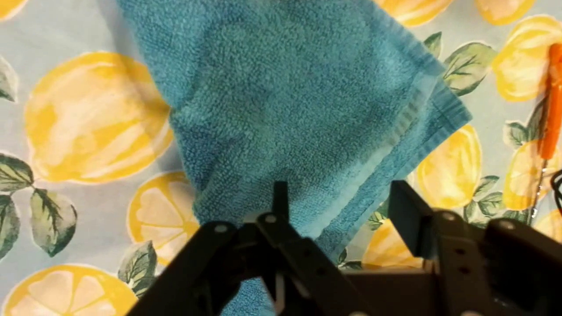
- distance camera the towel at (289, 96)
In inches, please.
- ~7.8 in
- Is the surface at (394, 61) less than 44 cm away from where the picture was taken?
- Yes
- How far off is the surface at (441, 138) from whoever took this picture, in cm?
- ~24.9 cm
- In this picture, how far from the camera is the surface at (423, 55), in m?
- ~0.221 m
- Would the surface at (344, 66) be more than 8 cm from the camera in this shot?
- Yes
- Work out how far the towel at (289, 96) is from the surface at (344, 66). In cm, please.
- ~4.1 cm
